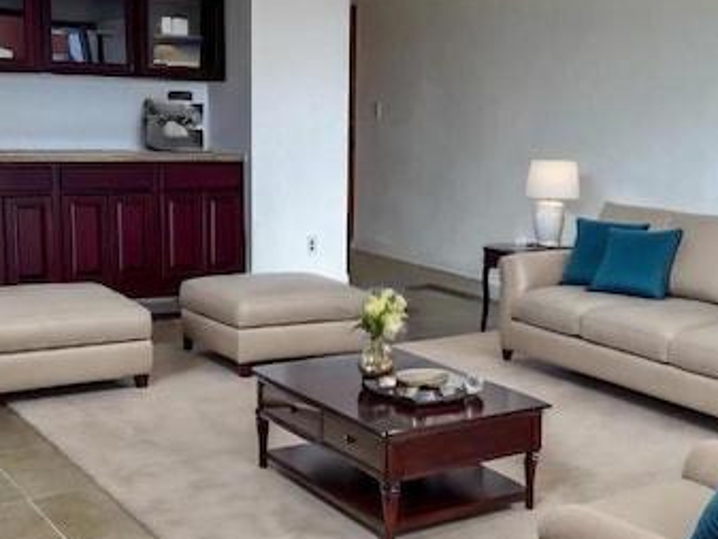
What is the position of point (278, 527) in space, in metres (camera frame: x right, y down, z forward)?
(-0.27, 0.85, 3.41)

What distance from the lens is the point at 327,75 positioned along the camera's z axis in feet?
24.2

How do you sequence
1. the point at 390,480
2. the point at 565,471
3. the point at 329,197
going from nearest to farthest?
the point at 390,480 → the point at 565,471 → the point at 329,197

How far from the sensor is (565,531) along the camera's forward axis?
2152mm

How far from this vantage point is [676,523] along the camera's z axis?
7.69 ft

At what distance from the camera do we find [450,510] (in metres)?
3.36

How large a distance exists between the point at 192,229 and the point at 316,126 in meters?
1.15

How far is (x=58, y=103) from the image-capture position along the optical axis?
7135mm

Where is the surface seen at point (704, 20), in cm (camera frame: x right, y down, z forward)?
(202, -146, 595)

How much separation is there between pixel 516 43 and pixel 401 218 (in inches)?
78.8

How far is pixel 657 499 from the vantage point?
248cm

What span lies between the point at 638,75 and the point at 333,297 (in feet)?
8.25

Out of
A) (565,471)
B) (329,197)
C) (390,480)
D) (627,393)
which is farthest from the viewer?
(329,197)

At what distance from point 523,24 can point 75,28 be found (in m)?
3.04

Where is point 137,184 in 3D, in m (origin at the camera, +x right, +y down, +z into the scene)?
(-1.43, -0.55, 6.82)

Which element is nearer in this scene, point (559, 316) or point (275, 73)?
point (559, 316)

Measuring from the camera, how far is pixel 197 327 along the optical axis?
5574 millimetres

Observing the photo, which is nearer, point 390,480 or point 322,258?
point 390,480

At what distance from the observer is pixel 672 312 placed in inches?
192

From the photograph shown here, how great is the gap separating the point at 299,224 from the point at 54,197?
170 centimetres

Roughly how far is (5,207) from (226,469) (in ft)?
10.4

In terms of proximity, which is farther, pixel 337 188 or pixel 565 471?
pixel 337 188

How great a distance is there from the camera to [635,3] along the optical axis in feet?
20.9
